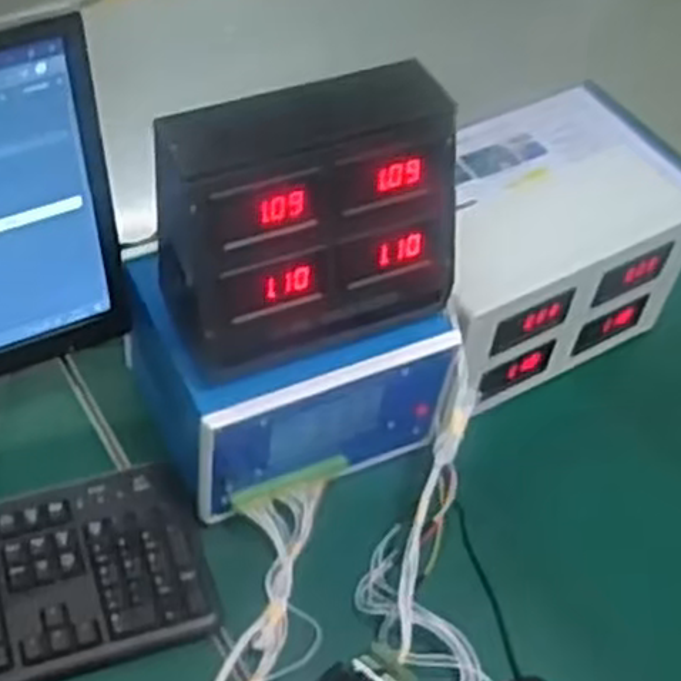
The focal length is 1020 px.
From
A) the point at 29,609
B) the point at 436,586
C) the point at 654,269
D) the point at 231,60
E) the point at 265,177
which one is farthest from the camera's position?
the point at 231,60

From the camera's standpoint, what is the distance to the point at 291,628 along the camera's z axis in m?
0.744

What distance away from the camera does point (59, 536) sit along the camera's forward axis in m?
0.751

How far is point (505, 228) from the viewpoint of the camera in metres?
0.959

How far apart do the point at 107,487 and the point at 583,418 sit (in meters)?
0.438

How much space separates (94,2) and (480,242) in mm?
1838

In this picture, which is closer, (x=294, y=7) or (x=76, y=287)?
(x=76, y=287)

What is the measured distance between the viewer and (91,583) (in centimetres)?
73.4

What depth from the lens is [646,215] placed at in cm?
92.1

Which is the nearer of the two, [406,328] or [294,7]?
[406,328]

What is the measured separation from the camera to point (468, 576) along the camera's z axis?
2.613 ft

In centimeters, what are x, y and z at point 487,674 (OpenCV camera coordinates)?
(10.4, 24.1, 74.4)

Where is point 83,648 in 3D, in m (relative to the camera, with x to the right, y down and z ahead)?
(-0.183, 0.219, 0.702)

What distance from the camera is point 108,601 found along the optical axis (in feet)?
2.385

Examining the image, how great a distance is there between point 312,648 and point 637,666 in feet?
0.936

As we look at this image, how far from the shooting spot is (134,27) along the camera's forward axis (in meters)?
2.481

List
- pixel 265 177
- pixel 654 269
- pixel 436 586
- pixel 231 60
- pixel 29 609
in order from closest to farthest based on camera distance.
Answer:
pixel 265 177
pixel 29 609
pixel 436 586
pixel 654 269
pixel 231 60

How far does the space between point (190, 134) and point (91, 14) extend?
1.996 metres

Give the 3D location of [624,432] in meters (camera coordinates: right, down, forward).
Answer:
(0.248, 0.082, 0.929)

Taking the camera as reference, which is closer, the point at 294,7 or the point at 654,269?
the point at 654,269

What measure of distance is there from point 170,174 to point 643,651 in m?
0.546

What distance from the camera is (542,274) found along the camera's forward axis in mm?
845

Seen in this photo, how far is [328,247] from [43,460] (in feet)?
1.026
